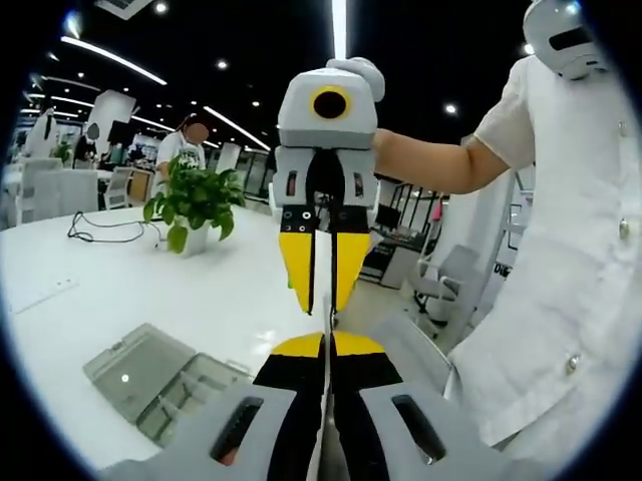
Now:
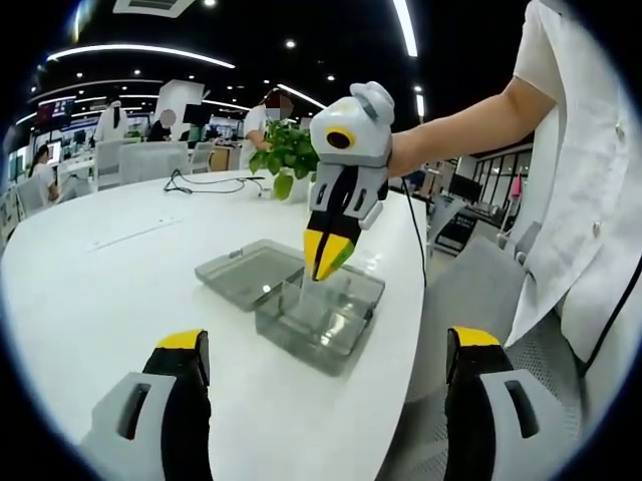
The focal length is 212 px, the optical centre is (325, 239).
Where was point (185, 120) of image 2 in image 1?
[109, 138]
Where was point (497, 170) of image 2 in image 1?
[416, 194]
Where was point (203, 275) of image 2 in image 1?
[90, 373]
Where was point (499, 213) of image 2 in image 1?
[418, 238]
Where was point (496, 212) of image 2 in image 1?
[415, 237]
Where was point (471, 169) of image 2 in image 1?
[390, 195]
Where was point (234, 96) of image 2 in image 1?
[161, 115]
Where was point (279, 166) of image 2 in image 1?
[173, 215]
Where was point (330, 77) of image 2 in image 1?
[255, 103]
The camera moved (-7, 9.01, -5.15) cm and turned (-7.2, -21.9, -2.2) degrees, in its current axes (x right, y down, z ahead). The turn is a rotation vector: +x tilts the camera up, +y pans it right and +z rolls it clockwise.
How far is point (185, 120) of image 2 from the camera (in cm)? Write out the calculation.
In image 1: (109, 138)
Lens distortion: too large to triangulate
Depth by eye ≈ 254.5 cm
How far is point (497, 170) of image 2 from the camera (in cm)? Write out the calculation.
In image 1: (416, 194)
Lens distortion: too large to triangulate
Depth by eye ≈ 395.8 cm
